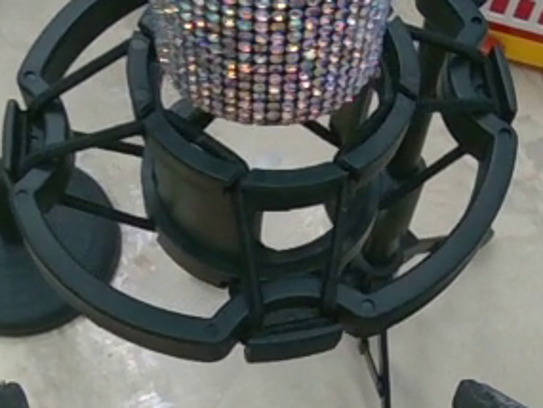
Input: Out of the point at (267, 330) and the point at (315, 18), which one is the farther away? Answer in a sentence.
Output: Of the pair the point at (267, 330) and the point at (315, 18), the one farther out is the point at (267, 330).
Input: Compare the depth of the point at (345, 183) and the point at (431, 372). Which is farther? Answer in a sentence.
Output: Comparing the point at (345, 183) with the point at (431, 372), the object at greater depth is the point at (431, 372).
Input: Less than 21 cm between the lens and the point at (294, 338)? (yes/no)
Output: Yes
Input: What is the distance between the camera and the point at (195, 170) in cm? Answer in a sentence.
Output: The estimated depth of the point at (195, 170) from the camera is 14 cm.
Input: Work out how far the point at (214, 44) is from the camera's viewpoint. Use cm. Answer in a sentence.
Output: Looking through the camera, the point at (214, 44) is about 12 cm away.
